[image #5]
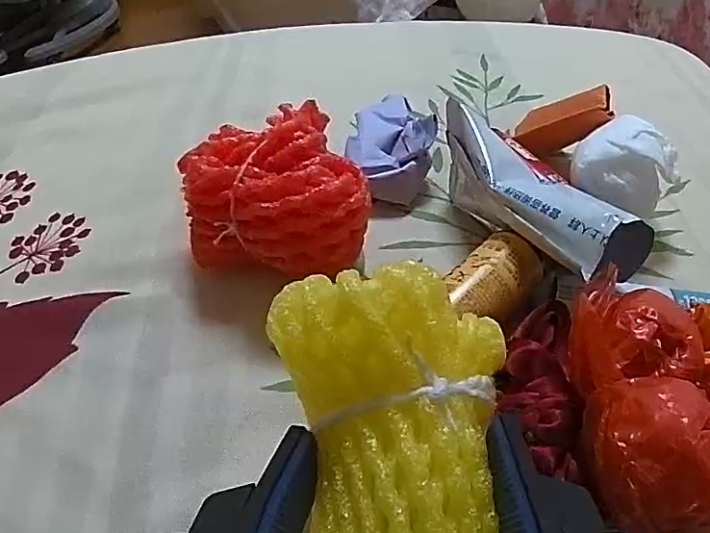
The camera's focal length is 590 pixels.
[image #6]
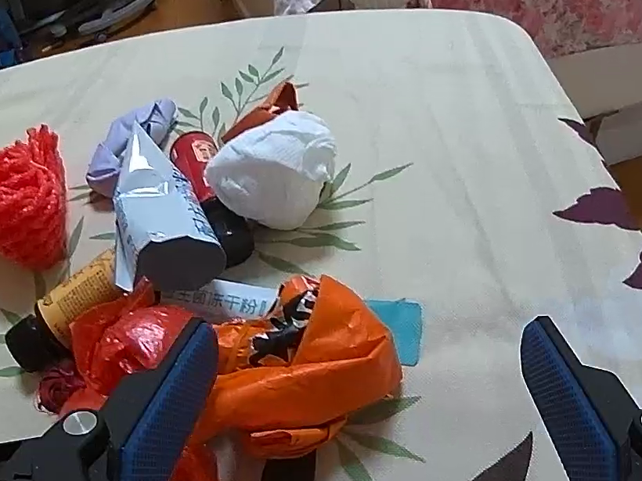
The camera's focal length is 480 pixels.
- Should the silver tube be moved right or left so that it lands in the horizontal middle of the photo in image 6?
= right
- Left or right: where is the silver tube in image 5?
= right
